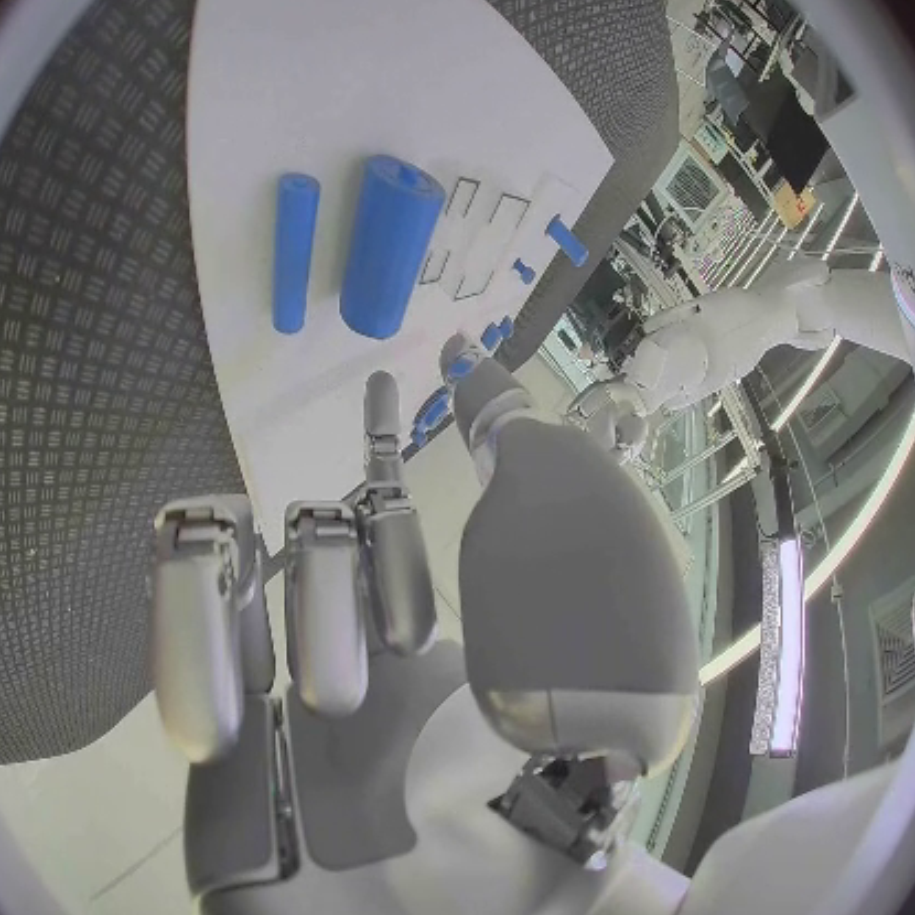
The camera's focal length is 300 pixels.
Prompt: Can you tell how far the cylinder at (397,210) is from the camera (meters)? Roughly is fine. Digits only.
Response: 0.09

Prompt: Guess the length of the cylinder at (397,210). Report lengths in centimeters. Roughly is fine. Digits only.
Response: 7

